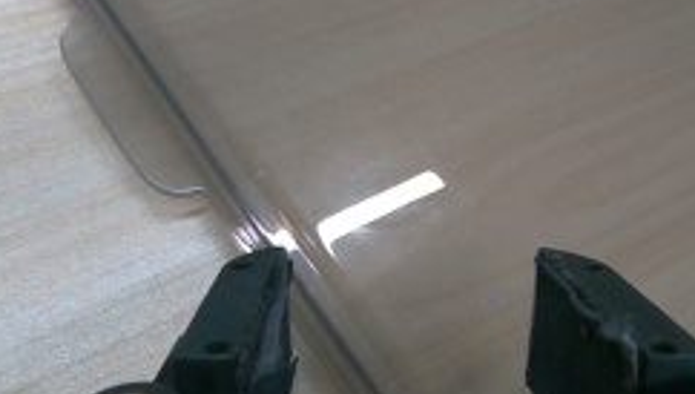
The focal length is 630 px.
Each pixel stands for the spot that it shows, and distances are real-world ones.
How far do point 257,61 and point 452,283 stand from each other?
7.0 cm

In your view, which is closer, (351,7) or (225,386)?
(225,386)

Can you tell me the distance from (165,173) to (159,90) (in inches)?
0.80

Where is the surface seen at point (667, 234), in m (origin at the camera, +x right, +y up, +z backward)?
(0.089, -0.010, -0.170)

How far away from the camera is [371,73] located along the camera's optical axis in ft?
0.539

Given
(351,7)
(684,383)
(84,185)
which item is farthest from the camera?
(351,7)

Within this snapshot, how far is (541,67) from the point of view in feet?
0.592

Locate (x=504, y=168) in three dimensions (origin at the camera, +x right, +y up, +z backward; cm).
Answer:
(4.1, 0.7, -16.4)

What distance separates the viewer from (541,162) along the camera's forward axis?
16.7 centimetres

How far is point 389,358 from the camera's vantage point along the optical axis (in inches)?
4.91

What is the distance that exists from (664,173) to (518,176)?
1.88 inches

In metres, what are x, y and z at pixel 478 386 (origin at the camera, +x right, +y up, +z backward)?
(0.028, -0.040, -0.129)

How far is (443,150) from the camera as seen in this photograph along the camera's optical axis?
0.527 ft

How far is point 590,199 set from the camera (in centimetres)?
16.8

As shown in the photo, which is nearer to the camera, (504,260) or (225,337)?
(225,337)

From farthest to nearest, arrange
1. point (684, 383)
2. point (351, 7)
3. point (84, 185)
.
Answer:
1. point (351, 7)
2. point (84, 185)
3. point (684, 383)

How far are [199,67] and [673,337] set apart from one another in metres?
0.113

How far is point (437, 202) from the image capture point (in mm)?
152

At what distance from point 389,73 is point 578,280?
0.306 feet

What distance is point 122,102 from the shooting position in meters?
0.134

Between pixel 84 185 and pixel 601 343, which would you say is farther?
pixel 84 185

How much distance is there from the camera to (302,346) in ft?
0.396

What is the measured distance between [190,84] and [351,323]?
0.209 ft
